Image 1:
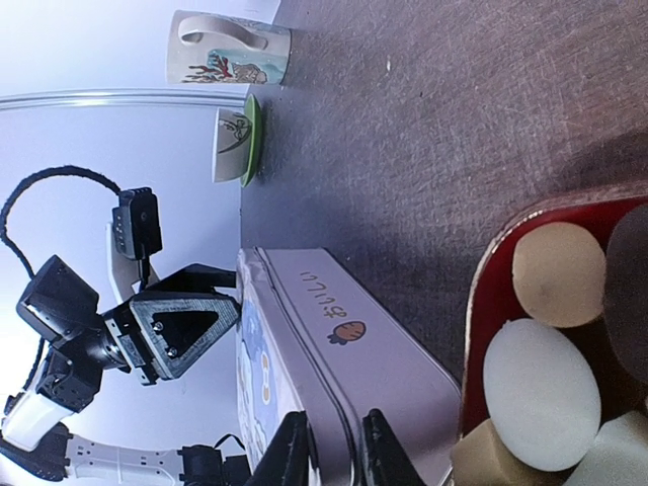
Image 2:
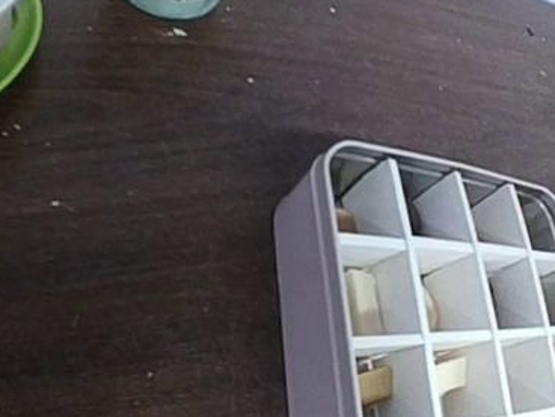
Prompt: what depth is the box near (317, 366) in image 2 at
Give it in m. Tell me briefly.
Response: Maybe 0.203 m.

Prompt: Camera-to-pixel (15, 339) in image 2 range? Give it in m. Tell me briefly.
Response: 0.187 m, roughly.

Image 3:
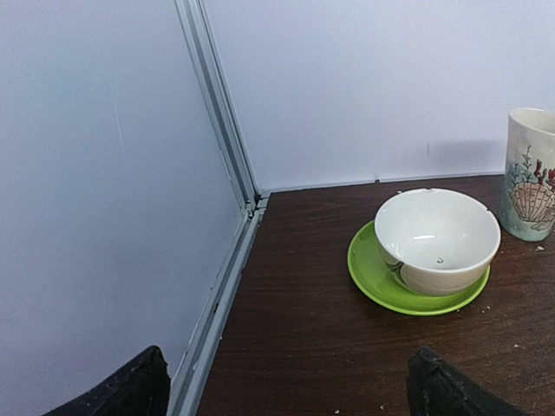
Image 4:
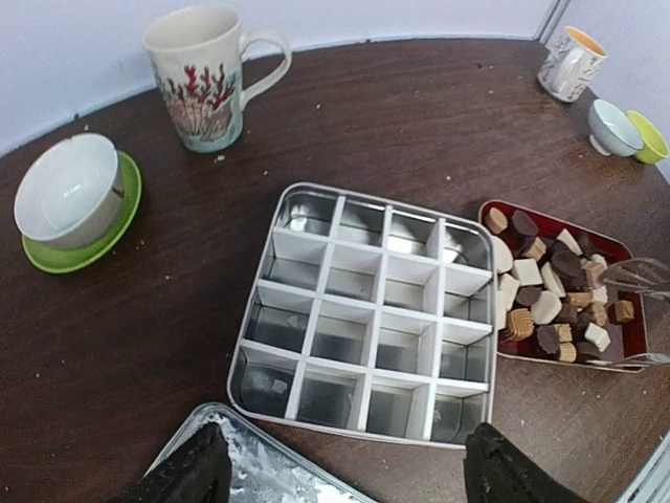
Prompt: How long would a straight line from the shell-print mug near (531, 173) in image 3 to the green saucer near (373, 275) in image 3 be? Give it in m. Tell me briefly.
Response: Approximately 0.201 m.

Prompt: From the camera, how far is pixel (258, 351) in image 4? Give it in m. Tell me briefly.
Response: I'd estimate 0.233 m.

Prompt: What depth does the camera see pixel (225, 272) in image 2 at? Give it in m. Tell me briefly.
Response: I'd estimate 0.242 m.

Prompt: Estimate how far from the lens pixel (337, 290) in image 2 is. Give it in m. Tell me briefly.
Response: Approximately 0.200 m.

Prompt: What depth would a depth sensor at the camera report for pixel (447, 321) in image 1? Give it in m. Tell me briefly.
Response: Approximately 0.123 m.

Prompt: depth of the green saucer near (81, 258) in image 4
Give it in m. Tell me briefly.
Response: Around 0.266 m.

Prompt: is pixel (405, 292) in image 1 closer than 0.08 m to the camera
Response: No.

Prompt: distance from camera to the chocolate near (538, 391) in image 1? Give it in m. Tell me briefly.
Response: Maybe 0.064 m.

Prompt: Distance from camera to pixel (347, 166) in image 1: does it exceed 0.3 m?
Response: No.

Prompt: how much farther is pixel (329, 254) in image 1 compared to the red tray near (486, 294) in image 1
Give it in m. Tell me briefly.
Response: Something like 0.149 m.

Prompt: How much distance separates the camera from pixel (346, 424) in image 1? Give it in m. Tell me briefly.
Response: It's 0.093 m away.

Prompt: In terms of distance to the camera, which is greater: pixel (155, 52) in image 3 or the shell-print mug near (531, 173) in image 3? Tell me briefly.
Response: Looks like pixel (155, 52) in image 3.

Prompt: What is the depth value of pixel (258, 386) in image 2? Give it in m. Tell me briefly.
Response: Pixel (258, 386) in image 2 sits about 0.222 m away.

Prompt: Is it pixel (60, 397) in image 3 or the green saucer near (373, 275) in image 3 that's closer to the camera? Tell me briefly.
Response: Pixel (60, 397) in image 3 is the nearer one.

